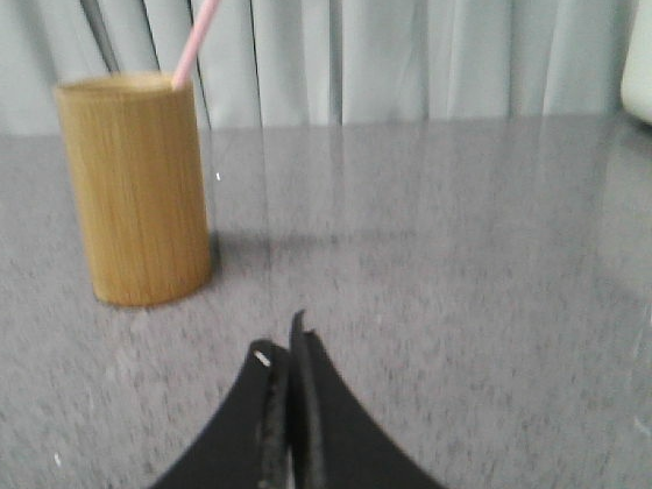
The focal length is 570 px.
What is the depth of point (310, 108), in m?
0.773
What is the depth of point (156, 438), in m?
0.259
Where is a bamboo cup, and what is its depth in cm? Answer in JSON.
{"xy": [128, 126], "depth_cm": 31.9}
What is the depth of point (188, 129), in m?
0.347
